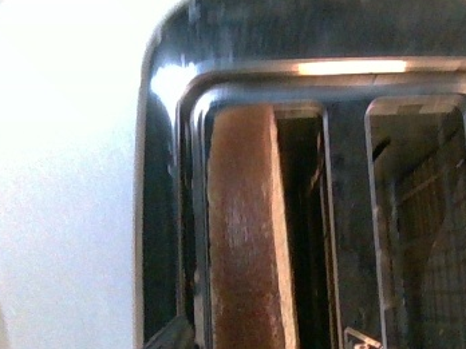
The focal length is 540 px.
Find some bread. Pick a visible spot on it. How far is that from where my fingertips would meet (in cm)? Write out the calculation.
Where the fingertips would meet: pixel (343, 338), depth ≈ 10.0 cm
Bread: pixel (252, 288), depth ≈ 14.6 cm
Ahead = object depth − fingertip depth = 14.6 − 10.0 = 4.6 cm
Right of the fingertips ≈ -2.1 cm
Down from the fingertips ≈ -0.3 cm
Distance = √(ahead² + right² + down²) = √(4.6² + (-2.1)² + (-0.3)²) = 5.1 cm
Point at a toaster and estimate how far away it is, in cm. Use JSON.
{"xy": [350, 79], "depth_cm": 19.7}
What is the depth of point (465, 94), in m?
0.202
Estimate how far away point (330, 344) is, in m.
0.194
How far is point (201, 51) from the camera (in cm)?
19.5
